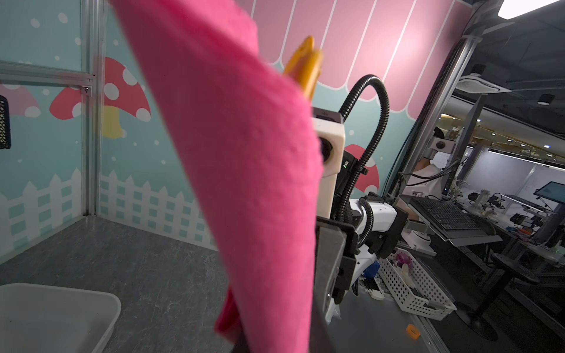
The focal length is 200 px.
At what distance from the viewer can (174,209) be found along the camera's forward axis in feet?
2.397

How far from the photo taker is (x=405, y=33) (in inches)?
22.24

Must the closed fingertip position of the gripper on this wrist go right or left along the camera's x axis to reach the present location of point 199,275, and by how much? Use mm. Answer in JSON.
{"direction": "left", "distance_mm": 271}

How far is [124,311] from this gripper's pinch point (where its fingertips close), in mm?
602

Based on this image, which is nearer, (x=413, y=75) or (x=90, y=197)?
(x=413, y=75)

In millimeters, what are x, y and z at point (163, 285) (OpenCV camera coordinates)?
(-345, 303, 553)

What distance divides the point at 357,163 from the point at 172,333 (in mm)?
208

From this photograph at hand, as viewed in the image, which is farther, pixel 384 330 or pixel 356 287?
pixel 356 287

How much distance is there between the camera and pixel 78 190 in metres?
0.666

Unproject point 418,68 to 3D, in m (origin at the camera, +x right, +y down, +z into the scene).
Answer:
(0.397, -0.286, 0.592)

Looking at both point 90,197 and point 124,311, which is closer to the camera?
point 124,311

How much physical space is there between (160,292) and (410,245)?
1196 millimetres

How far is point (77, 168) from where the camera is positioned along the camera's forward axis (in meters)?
0.645

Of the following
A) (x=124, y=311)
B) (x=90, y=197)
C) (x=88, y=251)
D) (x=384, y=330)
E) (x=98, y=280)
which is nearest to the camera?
(x=384, y=330)

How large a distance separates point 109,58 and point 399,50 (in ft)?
2.831

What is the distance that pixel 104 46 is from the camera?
0.582 m

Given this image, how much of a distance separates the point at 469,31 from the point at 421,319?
892 mm

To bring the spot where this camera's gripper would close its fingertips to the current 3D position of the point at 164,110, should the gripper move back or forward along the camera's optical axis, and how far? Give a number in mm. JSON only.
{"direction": "back", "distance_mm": 40}

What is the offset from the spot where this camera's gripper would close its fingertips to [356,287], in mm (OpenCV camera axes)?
(264, 359, 643)

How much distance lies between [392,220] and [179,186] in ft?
2.215

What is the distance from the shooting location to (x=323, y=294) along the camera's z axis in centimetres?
11.0

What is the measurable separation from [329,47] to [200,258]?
0.750 meters

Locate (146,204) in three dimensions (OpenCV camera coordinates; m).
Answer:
(-0.515, 0.116, 0.727)

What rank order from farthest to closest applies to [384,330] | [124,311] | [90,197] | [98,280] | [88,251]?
[90,197], [88,251], [98,280], [124,311], [384,330]

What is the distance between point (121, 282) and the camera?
524mm

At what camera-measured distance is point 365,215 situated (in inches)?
15.01

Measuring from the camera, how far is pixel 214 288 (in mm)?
591
